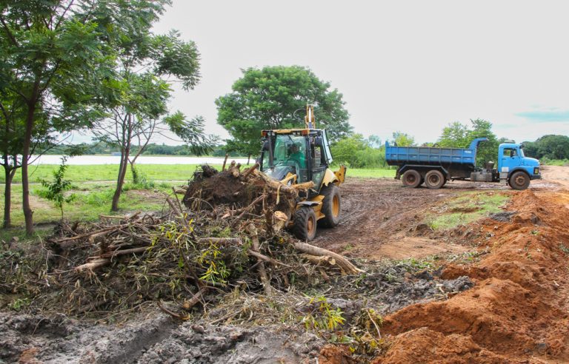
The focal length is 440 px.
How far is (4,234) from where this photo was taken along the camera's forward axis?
9844mm

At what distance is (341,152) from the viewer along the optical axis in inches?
1746

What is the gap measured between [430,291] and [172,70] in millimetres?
11267

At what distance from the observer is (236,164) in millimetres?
8242

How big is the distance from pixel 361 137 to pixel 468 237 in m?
50.1

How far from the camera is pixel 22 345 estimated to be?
3824mm

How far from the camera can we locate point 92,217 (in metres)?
11.9

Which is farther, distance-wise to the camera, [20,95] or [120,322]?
[20,95]

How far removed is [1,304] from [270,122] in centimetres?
2484

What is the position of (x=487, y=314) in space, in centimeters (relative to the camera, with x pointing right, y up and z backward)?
(190, -123, -411)

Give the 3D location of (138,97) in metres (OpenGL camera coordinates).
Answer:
(-3.34, 1.94, -10.07)

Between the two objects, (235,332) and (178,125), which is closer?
(235,332)

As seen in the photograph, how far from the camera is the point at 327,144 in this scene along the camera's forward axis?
11.1 metres

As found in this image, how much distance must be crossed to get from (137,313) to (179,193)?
156 inches

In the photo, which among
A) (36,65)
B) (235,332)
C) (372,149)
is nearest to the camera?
(235,332)

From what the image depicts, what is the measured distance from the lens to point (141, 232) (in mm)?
5508

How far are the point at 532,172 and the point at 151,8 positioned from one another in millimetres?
16235

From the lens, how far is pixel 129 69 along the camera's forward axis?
13320mm

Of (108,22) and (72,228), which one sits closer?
(72,228)

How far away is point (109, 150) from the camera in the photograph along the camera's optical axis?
570 inches

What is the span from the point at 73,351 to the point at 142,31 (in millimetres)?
10427

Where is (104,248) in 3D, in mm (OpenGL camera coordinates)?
(-2124, -789, -5195)

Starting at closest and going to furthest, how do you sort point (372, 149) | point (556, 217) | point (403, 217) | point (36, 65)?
point (36, 65), point (556, 217), point (403, 217), point (372, 149)
